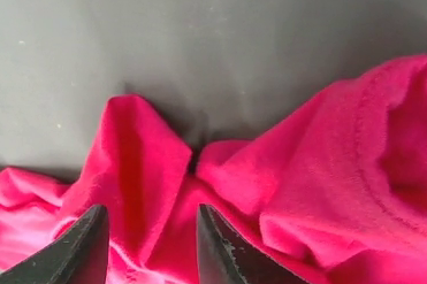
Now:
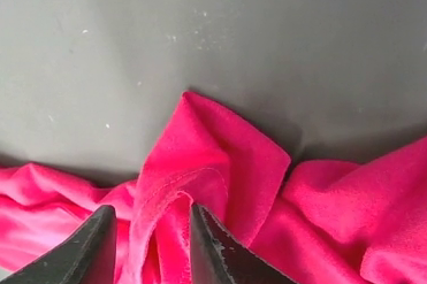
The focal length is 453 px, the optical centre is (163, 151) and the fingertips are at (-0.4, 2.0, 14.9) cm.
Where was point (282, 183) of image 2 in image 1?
[190, 166]
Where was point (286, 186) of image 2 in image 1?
[196, 167]
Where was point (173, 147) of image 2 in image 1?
[102, 146]
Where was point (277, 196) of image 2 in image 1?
[187, 178]
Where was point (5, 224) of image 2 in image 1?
out of view
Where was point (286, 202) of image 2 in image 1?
[199, 181]
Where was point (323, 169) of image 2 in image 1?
[223, 148]
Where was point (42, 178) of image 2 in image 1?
[18, 180]
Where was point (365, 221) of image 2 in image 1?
[259, 191]
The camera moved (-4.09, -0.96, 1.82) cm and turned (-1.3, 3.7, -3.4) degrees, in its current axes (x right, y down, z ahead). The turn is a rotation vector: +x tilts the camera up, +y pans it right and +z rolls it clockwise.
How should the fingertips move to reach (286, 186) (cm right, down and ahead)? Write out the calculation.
In image 1: (196, 167)
Lens distortion: small
Corrected for the turn = (196, 167) rotated by (1.3, -3.7, 3.4) degrees = (166, 158)
Shift in x = 166 − 286 = -120 px
Pixels from centre = 166 − 163 = 3 px
Depth = (focal length × move right − pixels from centre × move ahead) / shift = (453 × (-4.09) − 3 × 1.82) / (-120) = (-1852.77 − 5.46) / (-120) = -1858.23 / (-120) = 15.5 cm
Right of the camera = (x − centre x) × depth / focal length = (286 − 163) × 15.5 / 453 = 4.2 cm
Down from the camera = (y − centre y) × depth / focal length = (186 − 151) × 15.5 / 453 = 1.2 cm
Offset = (right, down, depth) − fingertips = (4.2, 1.2, 15.5) − (-0.4, 2.0, 14.9) = (4.6, -0.8, 0.6) cm
Between the fingers? maybe
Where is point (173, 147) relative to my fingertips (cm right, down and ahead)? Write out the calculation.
In image 1: (102, 146)
Lens distortion: small
Corrected for the turn = (102, 146) rotated by (1.3, -3.7, 3.4) degrees = (73, 131)
Shift in x = 73 − 173 = -100 px
Pixels from centre = 73 − 163 = -90 px
Depth = (focal length × move right − pixels from centre × move ahead) / shift = (453 × (-4.09) − (-90) × 1.82) / (-100) = (-1852.77 − (-163.8)) / (-100) = -1688.97 / (-100) = 16.9 cm
Right of the camera = (x − centre x) × depth / focal length = (173 − 163) × 16.9 / 453 = 0.4 cm
Down from the camera = (y − centre y) × depth / focal length = (147 − 151) × 16.9 / 453 = -0.1 cm
Offset = (right, down, depth) − fingertips = (0.4, -0.1, 16.9) − (-0.4, 2.0, 14.9) = (0.8, -2.1, 2.0) cm
Between the fingers? no
